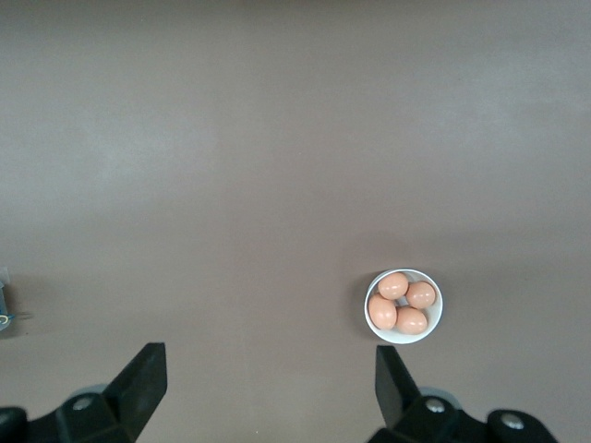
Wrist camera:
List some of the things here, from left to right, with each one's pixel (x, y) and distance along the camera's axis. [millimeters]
- brown egg: [381, 311]; 541 mm
- brown egg: [393, 286]; 533 mm
- brown egg: [411, 320]; 523 mm
- brown egg: [419, 294]; 533 mm
- white bowl: [433, 313]; 546 mm

